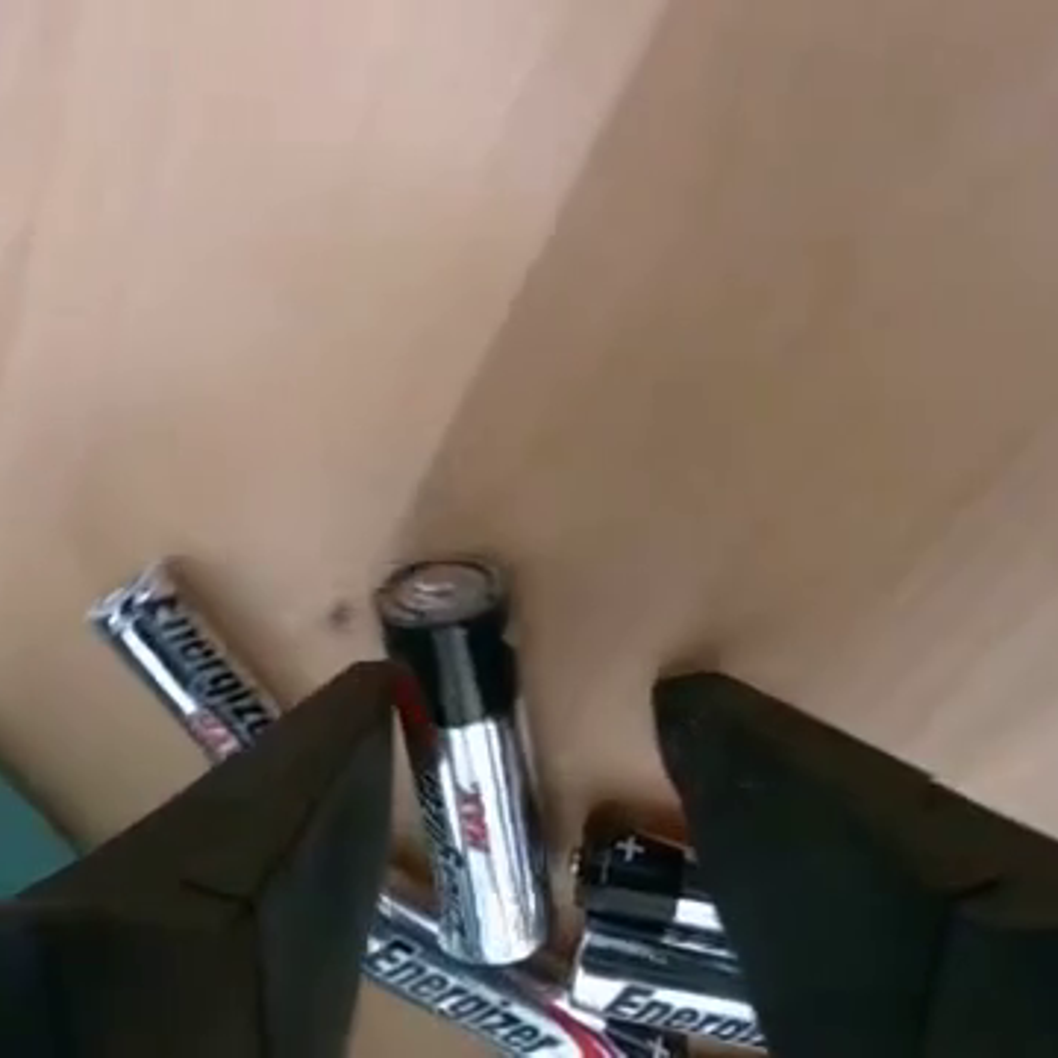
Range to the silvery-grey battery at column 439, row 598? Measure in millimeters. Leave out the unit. 92
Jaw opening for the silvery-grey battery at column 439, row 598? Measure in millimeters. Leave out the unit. 12
